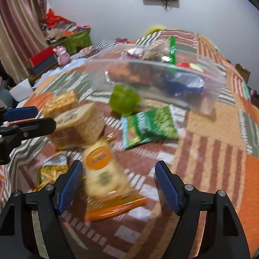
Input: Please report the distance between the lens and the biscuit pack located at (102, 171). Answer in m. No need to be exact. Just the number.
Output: 0.11
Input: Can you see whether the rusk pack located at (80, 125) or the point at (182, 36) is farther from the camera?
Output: point at (182, 36)
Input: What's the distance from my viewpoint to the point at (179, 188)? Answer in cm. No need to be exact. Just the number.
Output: 7
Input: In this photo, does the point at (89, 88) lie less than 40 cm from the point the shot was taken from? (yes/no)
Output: Yes
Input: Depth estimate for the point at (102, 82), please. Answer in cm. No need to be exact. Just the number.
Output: 23
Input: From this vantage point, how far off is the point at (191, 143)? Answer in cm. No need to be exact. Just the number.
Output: 15
